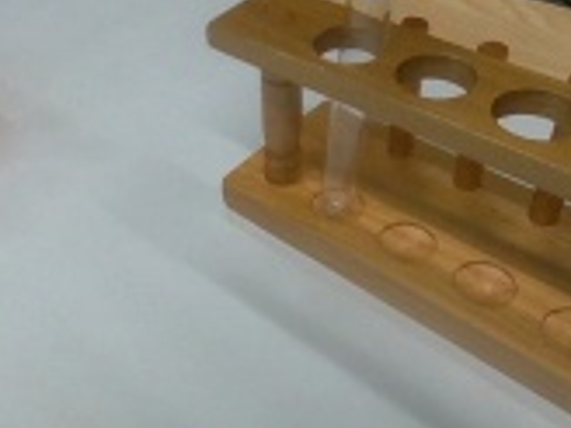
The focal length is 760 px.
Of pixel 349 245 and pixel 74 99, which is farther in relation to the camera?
pixel 74 99

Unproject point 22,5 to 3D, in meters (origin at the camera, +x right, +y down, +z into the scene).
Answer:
(-0.159, -0.127, 0.441)

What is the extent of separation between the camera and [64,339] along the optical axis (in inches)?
10.38

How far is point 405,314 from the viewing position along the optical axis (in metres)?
0.270

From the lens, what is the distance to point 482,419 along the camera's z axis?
0.242m

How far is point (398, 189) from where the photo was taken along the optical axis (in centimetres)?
29.4

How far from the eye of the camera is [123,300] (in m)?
0.277

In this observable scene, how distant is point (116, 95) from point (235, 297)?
0.144 metres

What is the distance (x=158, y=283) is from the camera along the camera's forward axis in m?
0.282

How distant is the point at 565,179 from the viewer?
0.643 ft

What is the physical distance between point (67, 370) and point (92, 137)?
0.427 ft

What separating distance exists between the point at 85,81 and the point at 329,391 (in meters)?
0.216

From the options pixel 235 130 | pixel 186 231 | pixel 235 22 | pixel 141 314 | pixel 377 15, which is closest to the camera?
pixel 377 15

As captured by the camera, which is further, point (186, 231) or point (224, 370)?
point (186, 231)

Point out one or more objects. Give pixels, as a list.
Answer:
- wooden rack [569, 200]

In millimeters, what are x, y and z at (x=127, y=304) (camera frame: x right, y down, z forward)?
(-59, 34, 276)

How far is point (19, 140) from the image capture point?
346mm

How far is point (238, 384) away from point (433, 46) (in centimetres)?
12.3
